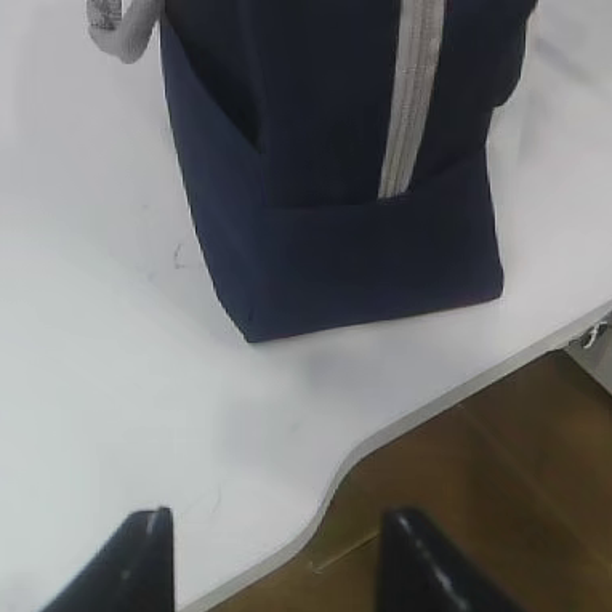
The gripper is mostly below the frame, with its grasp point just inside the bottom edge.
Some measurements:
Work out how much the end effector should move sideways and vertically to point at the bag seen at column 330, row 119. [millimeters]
Right by 22 mm; up by 54 mm

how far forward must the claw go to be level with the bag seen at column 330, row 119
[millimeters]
205 mm

